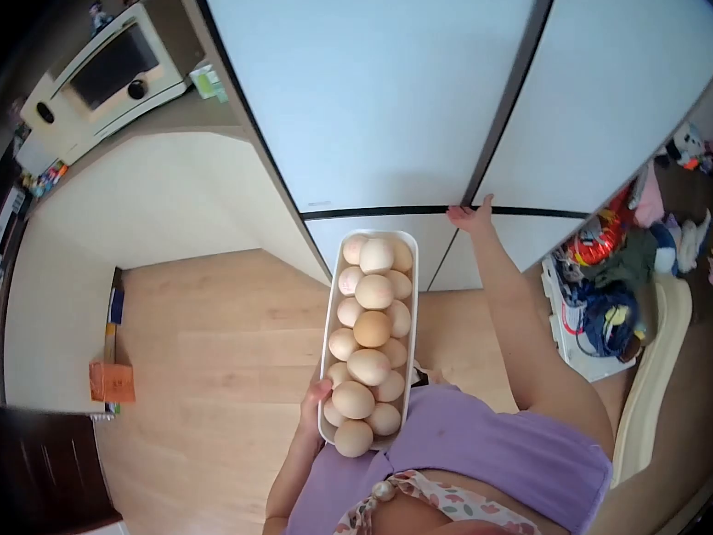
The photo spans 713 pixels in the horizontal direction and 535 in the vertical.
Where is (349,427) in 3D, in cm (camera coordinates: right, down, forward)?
(-1.1, 17.4, 27.5)

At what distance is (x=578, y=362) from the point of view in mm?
830

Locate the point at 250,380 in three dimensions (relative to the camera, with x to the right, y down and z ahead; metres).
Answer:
(-0.571, 0.582, 1.330)

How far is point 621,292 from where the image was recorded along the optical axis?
773mm

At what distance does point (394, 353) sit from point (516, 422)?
0.162m

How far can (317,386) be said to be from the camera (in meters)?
0.304

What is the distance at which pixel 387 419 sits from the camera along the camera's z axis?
0.290 metres

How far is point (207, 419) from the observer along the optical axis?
1.245 meters

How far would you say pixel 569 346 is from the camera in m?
0.866

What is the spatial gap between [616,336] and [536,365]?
1.076 meters

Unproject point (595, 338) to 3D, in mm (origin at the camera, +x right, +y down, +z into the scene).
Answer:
(952, 272, 806)

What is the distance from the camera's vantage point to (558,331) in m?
0.931

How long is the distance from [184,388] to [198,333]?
34.0cm

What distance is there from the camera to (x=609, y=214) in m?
0.670

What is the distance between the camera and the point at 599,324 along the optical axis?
0.810m

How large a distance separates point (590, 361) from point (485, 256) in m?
0.879

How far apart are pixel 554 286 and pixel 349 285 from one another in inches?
39.45
